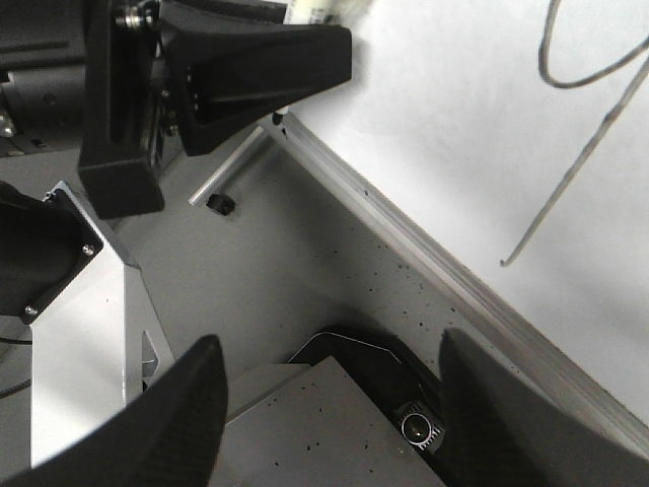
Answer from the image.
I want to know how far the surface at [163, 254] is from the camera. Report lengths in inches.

53 inches

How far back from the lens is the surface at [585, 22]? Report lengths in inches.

6 inches

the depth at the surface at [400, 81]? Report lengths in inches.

8 inches

